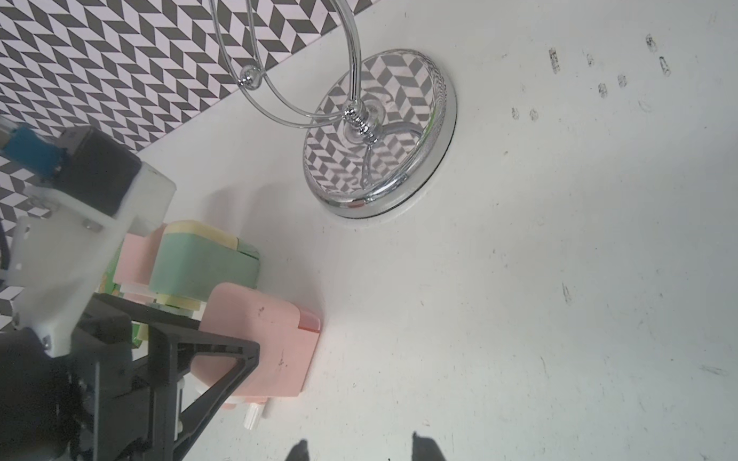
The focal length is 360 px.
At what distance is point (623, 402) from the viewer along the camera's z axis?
0.187 metres

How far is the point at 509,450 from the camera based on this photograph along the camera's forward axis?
198 millimetres

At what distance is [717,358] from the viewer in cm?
17.9

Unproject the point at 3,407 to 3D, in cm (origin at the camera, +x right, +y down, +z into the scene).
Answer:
(-14.7, 6.6, 12.5)

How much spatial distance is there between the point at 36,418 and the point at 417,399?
0.197 m

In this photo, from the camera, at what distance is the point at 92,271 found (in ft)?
0.483

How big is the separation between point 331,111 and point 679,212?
10.04 inches

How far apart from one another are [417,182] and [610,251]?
0.418ft

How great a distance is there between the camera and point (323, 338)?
0.899ft

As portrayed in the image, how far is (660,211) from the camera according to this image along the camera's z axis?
211 mm

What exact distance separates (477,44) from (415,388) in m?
0.256

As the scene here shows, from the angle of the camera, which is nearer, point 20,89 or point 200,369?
point 200,369

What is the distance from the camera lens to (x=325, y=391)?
25.7 cm

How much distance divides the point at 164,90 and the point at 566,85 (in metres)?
0.512

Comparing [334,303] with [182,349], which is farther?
[334,303]

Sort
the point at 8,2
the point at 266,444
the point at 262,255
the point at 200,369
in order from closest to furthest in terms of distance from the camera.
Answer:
the point at 200,369, the point at 266,444, the point at 262,255, the point at 8,2

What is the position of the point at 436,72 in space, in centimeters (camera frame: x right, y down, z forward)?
(5.2, -11.6, 29.9)

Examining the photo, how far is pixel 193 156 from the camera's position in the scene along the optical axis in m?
0.469

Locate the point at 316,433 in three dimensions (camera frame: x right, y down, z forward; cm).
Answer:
(-3.9, 13.6, 24.9)

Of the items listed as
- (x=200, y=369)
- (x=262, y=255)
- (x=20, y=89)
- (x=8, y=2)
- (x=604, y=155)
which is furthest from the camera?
(x=20, y=89)

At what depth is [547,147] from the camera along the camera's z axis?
0.829 ft

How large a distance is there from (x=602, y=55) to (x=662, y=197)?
0.102 metres

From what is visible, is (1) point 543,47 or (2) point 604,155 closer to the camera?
(2) point 604,155
